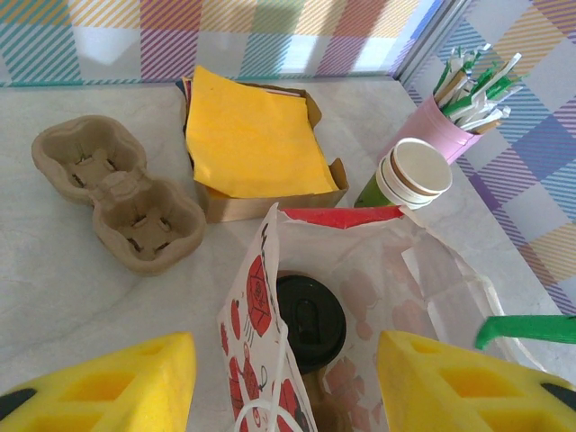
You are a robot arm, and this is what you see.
[request] I need to line up with the pulp carrier at (117, 193). How far sideways?
[reply] 183 millimetres left
[request] With 100 millimetres more along my pointing direction, would I still be short of the pulp carrier at (117, 193)?
[reply] yes
